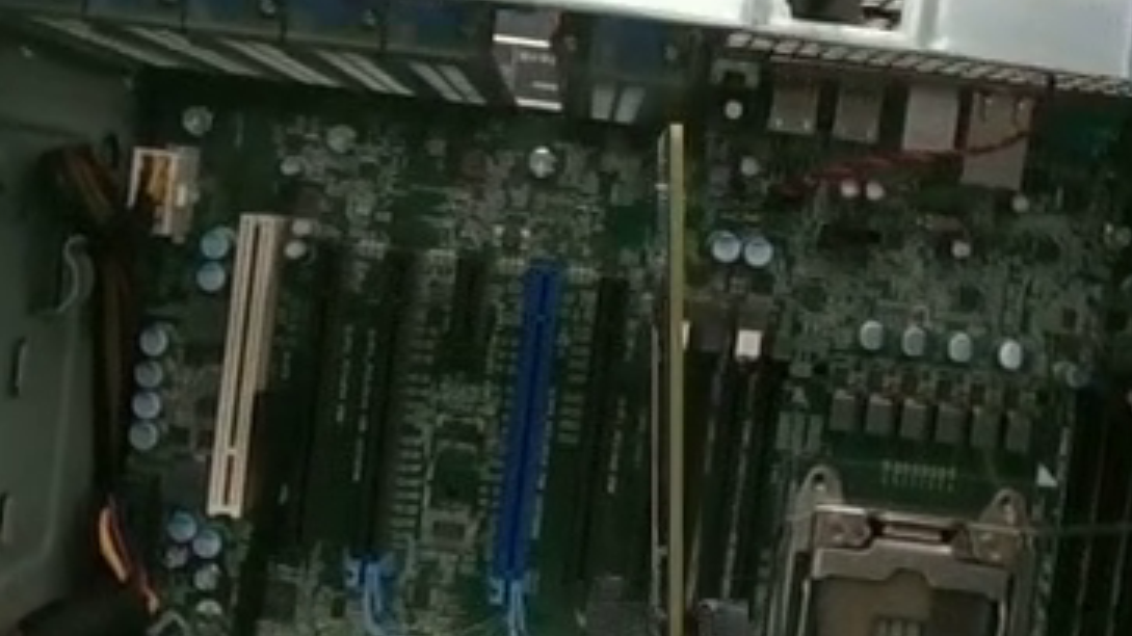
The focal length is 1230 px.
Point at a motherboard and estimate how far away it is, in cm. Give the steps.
Location: (400, 434)
Edge pixels: (132, 450), (1071, 450)
Span in pixels = 1071 - 132 = 939 px
Actual span ~ 27.8 cm
Distance from the camera = focal length * actual span / span in pixels = 1230 * 27.8 / 939 = 36.4 cm
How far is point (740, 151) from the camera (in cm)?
36.2
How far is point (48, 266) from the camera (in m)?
0.313
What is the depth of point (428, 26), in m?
0.248
